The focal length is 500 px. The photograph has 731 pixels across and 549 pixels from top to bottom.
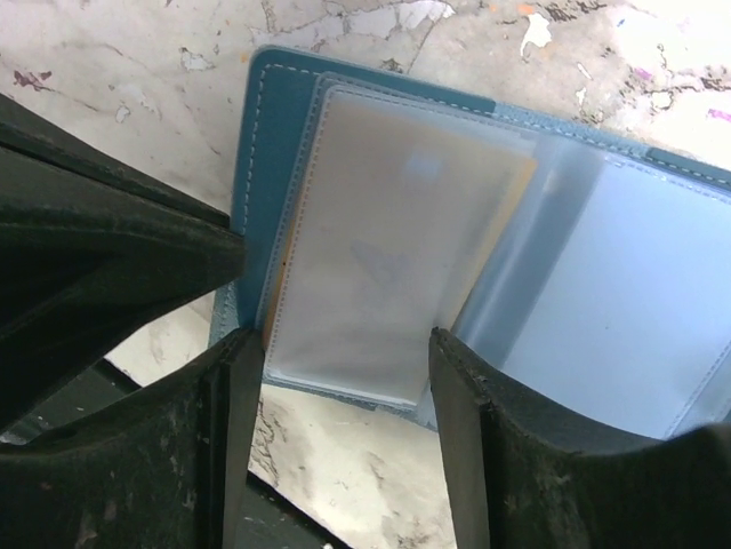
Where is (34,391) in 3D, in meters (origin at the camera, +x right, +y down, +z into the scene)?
(-0.065, 0.023, 0.096)

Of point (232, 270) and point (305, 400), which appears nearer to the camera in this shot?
point (232, 270)

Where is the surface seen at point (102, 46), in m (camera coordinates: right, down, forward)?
(-0.080, -0.069, 0.148)

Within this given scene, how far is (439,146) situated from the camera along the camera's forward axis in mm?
122

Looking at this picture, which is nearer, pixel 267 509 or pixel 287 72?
pixel 287 72

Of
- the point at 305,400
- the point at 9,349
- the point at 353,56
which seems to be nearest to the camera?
the point at 9,349

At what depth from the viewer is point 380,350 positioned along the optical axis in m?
0.152

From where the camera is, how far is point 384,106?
0.116 metres

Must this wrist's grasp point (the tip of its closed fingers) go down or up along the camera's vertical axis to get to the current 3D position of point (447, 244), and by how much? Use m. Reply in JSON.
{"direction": "up", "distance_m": 0.028}

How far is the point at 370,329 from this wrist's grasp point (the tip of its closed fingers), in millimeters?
9

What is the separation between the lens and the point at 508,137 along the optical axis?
123 millimetres

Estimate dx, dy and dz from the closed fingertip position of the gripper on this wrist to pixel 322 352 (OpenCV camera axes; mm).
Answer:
(-7, 4, 3)

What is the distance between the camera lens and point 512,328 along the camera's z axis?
14.2 cm

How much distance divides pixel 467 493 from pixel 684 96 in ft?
0.353

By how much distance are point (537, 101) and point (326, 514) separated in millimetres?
163

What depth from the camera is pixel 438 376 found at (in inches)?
5.11

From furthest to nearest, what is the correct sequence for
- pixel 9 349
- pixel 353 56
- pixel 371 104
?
pixel 353 56
pixel 371 104
pixel 9 349

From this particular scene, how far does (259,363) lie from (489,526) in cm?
8.4

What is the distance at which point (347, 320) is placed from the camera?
146mm

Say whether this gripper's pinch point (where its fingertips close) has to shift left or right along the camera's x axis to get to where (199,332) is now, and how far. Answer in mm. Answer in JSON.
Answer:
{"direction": "left", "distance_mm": 53}

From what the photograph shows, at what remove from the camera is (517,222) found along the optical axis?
0.132 m

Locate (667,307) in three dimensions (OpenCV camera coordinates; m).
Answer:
(0.081, 0.009, 0.133)

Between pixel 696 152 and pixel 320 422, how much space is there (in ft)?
0.461

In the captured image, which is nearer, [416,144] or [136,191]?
[136,191]

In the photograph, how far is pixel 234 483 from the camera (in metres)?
0.115

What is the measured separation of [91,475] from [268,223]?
78mm

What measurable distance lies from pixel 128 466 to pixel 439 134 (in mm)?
95
